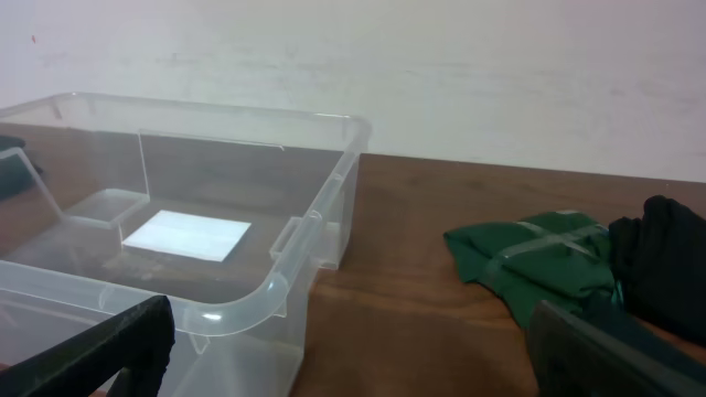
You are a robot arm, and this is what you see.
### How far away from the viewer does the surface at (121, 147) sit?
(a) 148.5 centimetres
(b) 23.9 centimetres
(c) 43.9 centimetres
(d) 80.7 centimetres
c

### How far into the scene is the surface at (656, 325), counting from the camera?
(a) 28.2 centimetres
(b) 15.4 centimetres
a

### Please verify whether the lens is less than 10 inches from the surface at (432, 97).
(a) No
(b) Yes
a

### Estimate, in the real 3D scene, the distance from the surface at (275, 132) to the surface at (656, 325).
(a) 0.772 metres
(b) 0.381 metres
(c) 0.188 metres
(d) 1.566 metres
b

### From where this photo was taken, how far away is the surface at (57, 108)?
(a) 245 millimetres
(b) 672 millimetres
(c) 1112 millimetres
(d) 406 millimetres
d

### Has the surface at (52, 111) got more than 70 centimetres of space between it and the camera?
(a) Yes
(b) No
b

